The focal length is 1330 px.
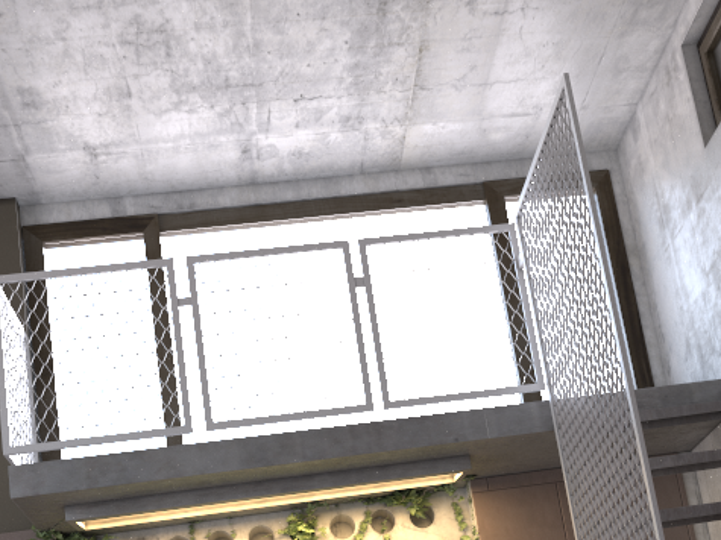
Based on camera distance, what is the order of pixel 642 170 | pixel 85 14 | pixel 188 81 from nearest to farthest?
pixel 85 14 < pixel 188 81 < pixel 642 170

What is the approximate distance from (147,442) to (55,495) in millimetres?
1166

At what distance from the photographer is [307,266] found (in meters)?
8.06

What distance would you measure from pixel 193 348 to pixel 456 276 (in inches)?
63.9

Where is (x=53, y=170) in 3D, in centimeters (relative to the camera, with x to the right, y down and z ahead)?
(-172, -54, 777)

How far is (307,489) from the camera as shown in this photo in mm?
6750

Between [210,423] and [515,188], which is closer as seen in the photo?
[210,423]

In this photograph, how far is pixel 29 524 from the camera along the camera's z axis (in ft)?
23.7

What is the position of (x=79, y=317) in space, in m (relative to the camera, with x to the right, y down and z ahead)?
(-1.62, 0.29, 7.86)

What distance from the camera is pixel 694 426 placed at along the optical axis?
700cm

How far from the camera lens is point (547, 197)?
20.6ft

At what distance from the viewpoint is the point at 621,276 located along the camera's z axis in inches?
319

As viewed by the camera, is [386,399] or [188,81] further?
[188,81]

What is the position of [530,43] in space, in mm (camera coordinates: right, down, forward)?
(902, -1183, 7200)

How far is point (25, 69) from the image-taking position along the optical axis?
6820mm

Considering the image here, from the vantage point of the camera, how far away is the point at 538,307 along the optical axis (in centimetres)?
670

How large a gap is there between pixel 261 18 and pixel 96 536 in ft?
9.56

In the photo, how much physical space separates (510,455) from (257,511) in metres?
1.47

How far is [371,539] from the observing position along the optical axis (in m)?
7.39

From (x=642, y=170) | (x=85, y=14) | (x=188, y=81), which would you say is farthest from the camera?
(x=642, y=170)

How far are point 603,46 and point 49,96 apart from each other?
115 inches

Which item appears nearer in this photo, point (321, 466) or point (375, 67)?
point (321, 466)

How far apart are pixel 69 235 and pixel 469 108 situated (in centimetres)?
246
